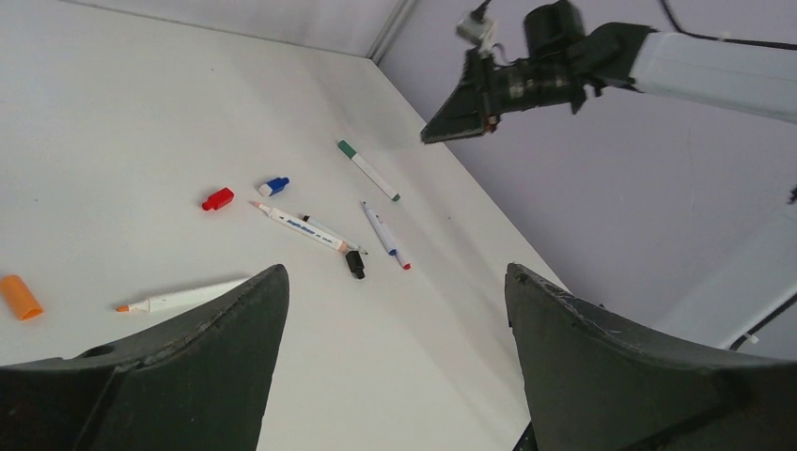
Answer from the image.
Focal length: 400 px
- Suppose a cable pulls the orange cap at (21, 300) and the black cap at (352, 257) toward the lens at the same speed. Does the black cap at (352, 257) arrive first?
- no
- Suppose the lens is sharp at the distance of the orange cap at (21, 300). Is the black cap at (352, 257) blurry from being in front of the focus or behind the focus?
- behind the focus
- Which way should the blue cap at (277, 183) be pushed to move it toward the nearest side edge of the photo, right or left?
- left
- If each half of the frame held a separate inventory, which half's inventory, right or left, would contain the blue cap at (277, 183)?
- left
- Suppose the black cap at (352, 257) is moved to where the red cap at (220, 197) now sits. Which way does it go in the image, left or right?
- left
- If the red cap at (220, 197) and the black cap at (352, 257) swapped places, which way would the black cap at (352, 257) have to move across the image, left or right?
- left
